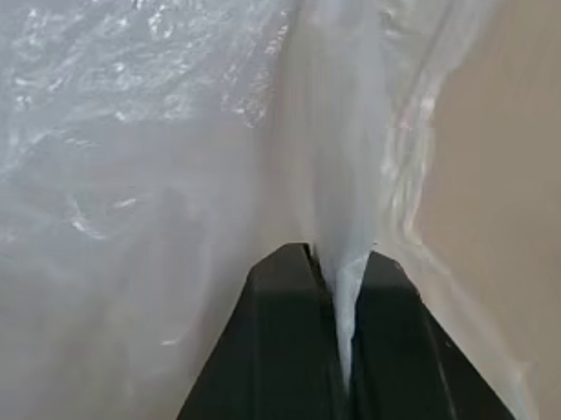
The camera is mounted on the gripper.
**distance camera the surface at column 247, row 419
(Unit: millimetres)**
62 millimetres.

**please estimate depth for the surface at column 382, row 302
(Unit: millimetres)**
72 millimetres.

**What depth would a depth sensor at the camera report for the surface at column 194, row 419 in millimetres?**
64 millimetres.

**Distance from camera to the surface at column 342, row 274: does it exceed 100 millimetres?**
No.

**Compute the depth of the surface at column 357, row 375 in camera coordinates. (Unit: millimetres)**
66 millimetres.

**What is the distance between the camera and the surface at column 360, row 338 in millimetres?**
68 millimetres.

